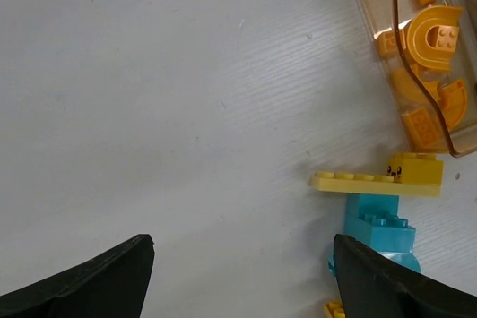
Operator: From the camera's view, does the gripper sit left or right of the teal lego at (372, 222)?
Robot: left
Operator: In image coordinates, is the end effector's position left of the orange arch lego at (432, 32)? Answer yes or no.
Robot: yes
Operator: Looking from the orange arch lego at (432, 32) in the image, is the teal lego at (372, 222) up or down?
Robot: down
